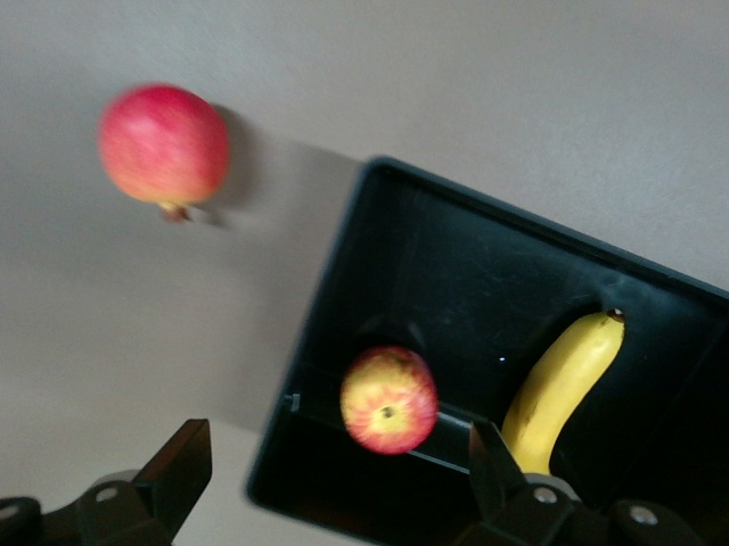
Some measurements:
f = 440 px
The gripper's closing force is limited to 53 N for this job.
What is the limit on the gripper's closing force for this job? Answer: The closing force is limited to 53 N.
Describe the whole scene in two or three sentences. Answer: A black tray sits at an angle on a plain light gray surface, with a red and yellow apple and a yellow banana inside it. A reddish pomegranate lies outside the tray at the upper left. Two dark gripper fingers reach in from the bottom edge.
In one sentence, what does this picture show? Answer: A gripper's view of a pale surface with a pomegranate on it, beside a black tray holding an apple and a banana.
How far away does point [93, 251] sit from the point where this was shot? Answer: 0.351 m
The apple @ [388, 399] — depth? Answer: 0.302 m
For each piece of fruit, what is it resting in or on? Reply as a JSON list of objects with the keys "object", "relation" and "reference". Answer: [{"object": "apple", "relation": "in", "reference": "black tray"}, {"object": "banana", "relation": "in", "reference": "black tray"}, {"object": "pomegranate", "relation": "on", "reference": "light gray surface"}]
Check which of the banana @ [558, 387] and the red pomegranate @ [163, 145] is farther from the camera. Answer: The banana
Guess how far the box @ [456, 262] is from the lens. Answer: 0.337 m
